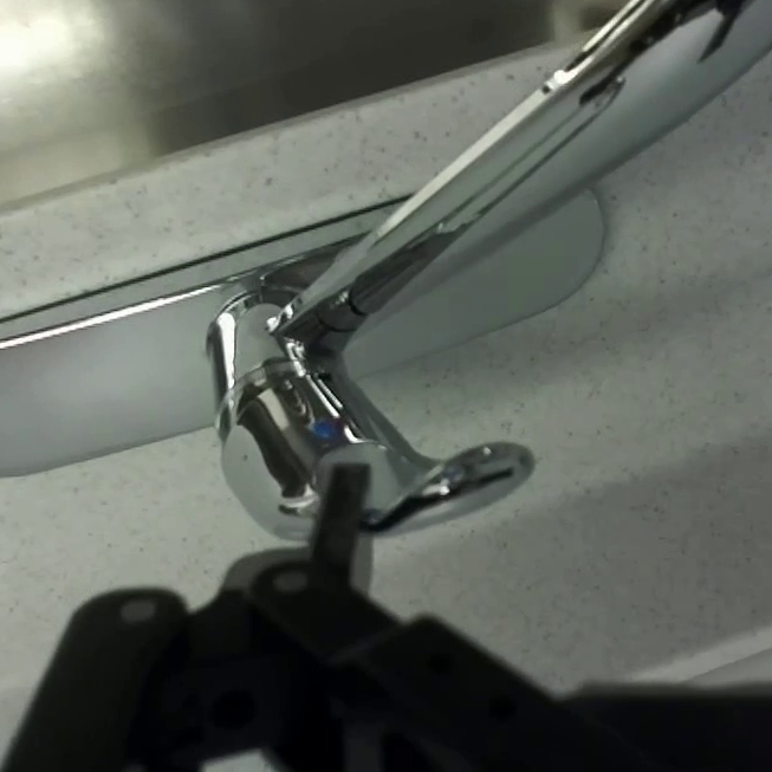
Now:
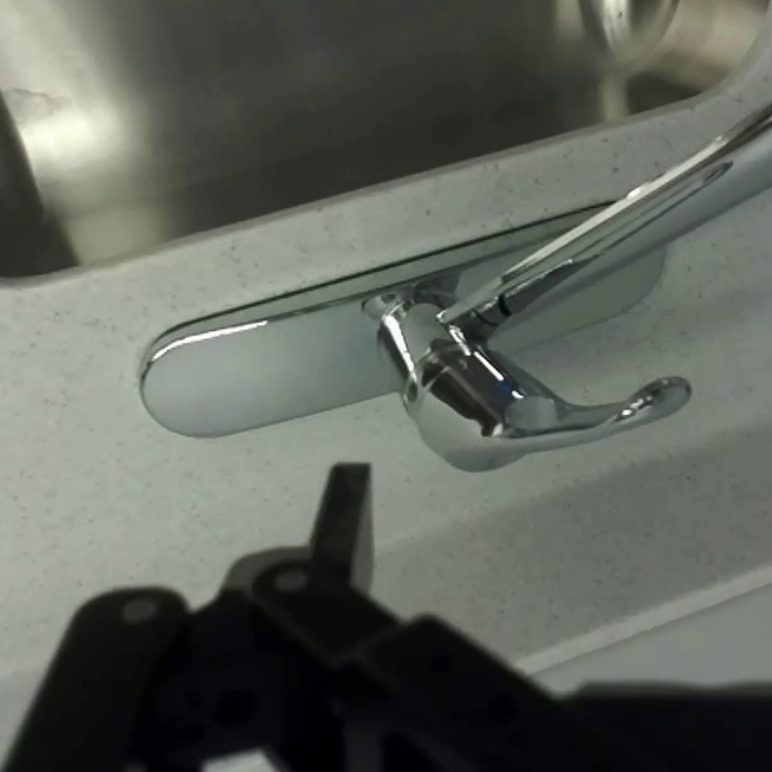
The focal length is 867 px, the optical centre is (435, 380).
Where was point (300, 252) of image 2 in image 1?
[96, 238]
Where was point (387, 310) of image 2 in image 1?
[227, 308]
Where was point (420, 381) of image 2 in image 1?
[234, 413]
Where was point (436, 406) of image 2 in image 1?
[247, 450]
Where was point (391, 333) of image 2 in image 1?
[223, 344]
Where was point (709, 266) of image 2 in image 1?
[673, 243]
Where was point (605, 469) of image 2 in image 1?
[555, 497]
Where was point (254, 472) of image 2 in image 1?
[88, 514]
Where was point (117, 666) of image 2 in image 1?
on the gripper
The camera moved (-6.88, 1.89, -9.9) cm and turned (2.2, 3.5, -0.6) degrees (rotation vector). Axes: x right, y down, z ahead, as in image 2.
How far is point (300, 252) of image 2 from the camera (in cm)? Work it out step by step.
Match in image 1: (96, 238)
Lens distortion: small
Without the rotation = (96, 238) rotated by (-2.2, -3.5, 0.6) degrees = (37, 265)
Disparity in x = 37 - 300 = -263 px
Pixels from centre = 37 - 435 = -398 px
Depth = (focal length * move right - pixels from centre * move ahead) / disparity = (867 * (-6.88) - (-398) * (-9.9)) / (-263) = (-5964.96 - 3940.2) / (-263) = -9905.16 / (-263) = 37.7 cm
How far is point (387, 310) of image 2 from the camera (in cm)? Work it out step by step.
Match in image 1: (227, 308)
Lens distortion: small
Without the rotation = (227, 308) rotated by (-2.2, -3.5, 0.6) degrees = (171, 338)
Disparity in x = 171 - 387 = -216 px
Pixels from centre = 171 - 435 = -264 px
Depth = (focal length * move right - pixels from centre * move ahead) / disparity = (867 * (-6.88) - (-264) * (-9.9)) / (-216) = (-5964.96 - 2613.6) / (-216) = -8578.56 / (-216) = 39.7 cm
